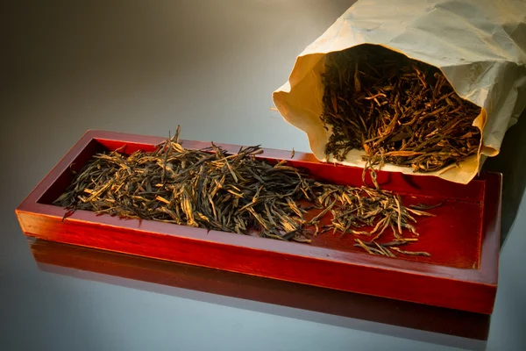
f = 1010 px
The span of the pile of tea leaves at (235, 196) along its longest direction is 156mm.
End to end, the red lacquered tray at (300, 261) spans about 197mm.
